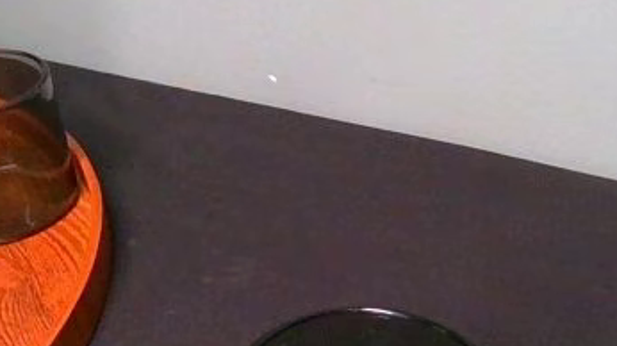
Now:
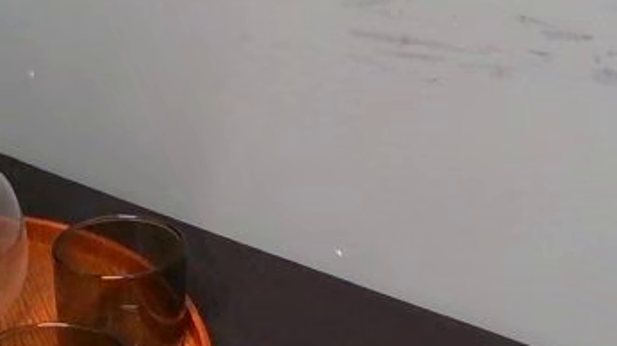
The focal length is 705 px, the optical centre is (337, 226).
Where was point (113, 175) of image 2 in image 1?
[5, 28]
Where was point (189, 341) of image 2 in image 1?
[84, 196]
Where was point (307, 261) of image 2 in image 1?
[236, 95]
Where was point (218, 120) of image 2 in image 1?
out of view
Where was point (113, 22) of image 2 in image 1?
out of view
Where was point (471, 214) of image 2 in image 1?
[415, 3]
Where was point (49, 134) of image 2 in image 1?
out of view
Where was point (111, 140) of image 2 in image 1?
out of view
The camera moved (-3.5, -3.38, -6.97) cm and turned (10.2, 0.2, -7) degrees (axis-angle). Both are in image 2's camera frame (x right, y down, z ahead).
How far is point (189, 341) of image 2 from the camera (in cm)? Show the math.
In image 1: (84, 196)
Lens distortion: small
Corrected for the turn = (84, 196) rotated by (-10.2, -0.2, 7) degrees = (78, 291)
Shift in x = 78 - 189 = -111 px
Pixels from centre = 78 - 337 = -259 px
Depth = (focal length * move right - pixels from centre * move ahead) / shift = (705 * (-3.5) - (-259) * (-6.97)) / (-111) = (-2467.5 - 1805.23) / (-111) = -4272.73 / (-111) = 38.5 cm
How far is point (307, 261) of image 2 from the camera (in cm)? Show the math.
In image 1: (236, 95)
Lens distortion: small
Corrected for the turn = (236, 95) rotated by (-10.2, -0.2, 7) degrees = (244, 210)
Shift in x = 244 - 307 = -63 px
Pixels from centre = 244 - 337 = -93 px
Depth = (focal length * move right - pixels from centre * move ahead) / shift = (705 * (-3.5) - (-93) * (-6.97)) / (-63) = (-2467.5 - 648.21) / (-63) = -3115.71 / (-63) = 49.5 cm
